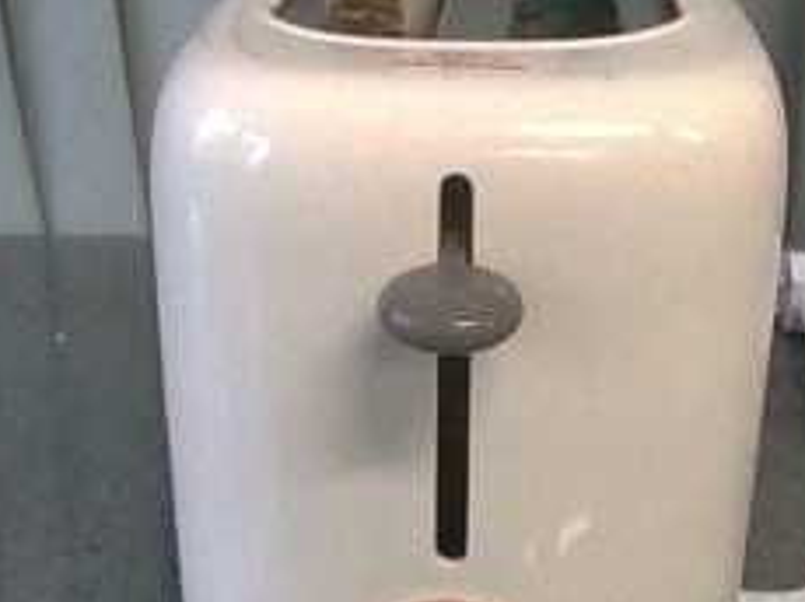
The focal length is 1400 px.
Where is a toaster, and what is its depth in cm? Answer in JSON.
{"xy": [467, 260], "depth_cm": 24.3}
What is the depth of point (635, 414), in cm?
25.9
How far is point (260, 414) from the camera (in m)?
0.26
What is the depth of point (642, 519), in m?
0.27
